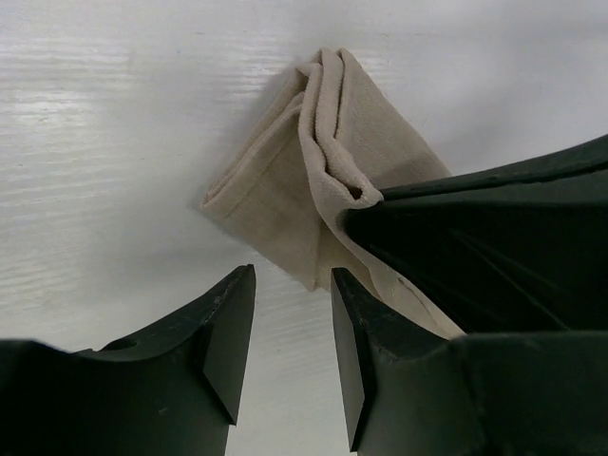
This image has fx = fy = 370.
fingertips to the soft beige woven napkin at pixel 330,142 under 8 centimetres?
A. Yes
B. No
A. Yes
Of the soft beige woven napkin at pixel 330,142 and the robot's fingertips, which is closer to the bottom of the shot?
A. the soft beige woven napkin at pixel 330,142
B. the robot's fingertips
B. the robot's fingertips
